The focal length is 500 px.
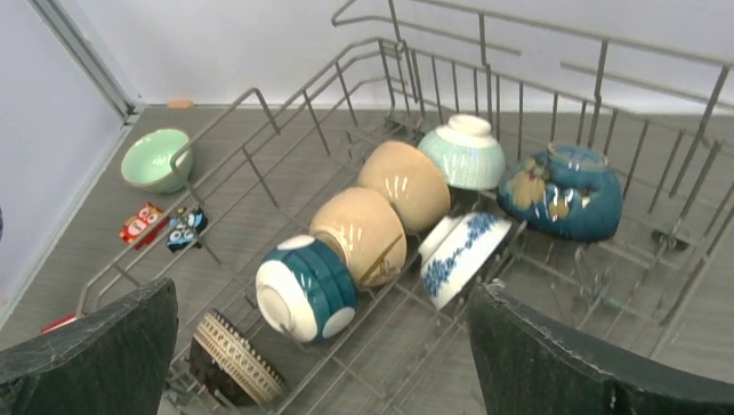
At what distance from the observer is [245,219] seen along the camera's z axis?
28.19 inches

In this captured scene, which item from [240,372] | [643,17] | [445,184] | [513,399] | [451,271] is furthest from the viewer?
[643,17]

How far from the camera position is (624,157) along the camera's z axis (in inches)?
25.68

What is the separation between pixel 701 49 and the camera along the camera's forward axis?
0.629 m

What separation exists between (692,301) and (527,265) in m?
0.163

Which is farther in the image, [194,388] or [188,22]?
[188,22]

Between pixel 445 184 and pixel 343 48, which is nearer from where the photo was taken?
pixel 445 184

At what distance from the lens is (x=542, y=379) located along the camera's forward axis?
99 mm

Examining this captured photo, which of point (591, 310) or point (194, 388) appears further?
point (194, 388)

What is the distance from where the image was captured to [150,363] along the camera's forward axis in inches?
4.78

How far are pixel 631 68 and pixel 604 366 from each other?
0.687 m

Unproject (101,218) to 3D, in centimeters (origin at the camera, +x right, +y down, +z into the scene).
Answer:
(-43.7, 1.7, 77.8)

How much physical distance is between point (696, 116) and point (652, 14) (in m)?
0.156

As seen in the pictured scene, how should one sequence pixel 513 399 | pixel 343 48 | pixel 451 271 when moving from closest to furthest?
pixel 513 399, pixel 451 271, pixel 343 48

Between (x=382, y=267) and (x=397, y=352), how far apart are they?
10.5 cm

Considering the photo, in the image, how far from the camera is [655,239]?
56.5cm

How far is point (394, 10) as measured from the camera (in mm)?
686

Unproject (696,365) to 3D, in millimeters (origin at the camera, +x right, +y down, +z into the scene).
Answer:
(318, 154, 490)

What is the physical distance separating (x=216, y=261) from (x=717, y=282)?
566 mm

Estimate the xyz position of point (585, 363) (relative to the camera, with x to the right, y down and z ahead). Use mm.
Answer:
(38, 27, 87)

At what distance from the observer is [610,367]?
85 millimetres

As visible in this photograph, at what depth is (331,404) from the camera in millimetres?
529

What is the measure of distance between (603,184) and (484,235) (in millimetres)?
120
